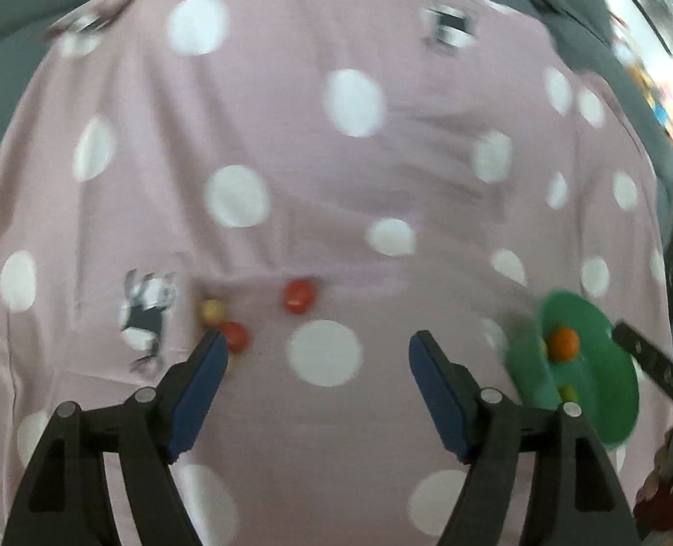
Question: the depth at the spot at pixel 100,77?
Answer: About 0.195 metres

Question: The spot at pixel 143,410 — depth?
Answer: About 0.063 metres

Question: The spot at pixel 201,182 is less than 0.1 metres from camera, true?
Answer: No

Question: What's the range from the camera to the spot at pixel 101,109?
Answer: About 0.205 metres

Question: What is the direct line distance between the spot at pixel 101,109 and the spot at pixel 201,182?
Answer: About 0.146 metres

